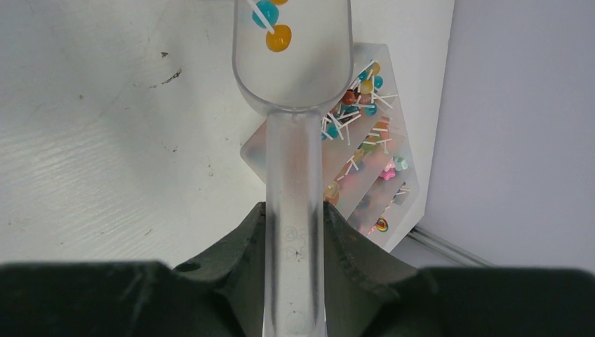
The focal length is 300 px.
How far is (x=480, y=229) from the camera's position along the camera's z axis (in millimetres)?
640

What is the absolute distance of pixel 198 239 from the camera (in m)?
0.28

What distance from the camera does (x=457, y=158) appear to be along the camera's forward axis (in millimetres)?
601

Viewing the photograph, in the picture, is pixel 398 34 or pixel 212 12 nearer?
pixel 212 12

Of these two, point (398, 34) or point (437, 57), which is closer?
point (398, 34)

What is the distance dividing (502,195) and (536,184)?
0.06 metres

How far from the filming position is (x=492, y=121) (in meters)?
0.52

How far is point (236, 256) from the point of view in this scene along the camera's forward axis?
81mm

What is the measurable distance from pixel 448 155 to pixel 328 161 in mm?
403

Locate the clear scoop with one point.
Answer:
[293, 70]

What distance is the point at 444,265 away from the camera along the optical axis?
0.70 metres

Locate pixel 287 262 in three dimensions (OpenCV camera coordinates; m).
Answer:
(-0.004, 0.037, 0.123)

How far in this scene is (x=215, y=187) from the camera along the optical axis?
0.28 metres

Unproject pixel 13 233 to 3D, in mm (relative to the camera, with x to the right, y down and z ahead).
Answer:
(-175, 38, 185)

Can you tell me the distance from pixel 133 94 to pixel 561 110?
557 millimetres

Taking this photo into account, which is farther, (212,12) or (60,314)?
(212,12)

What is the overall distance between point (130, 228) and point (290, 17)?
0.20 metres

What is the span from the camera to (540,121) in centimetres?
46.9
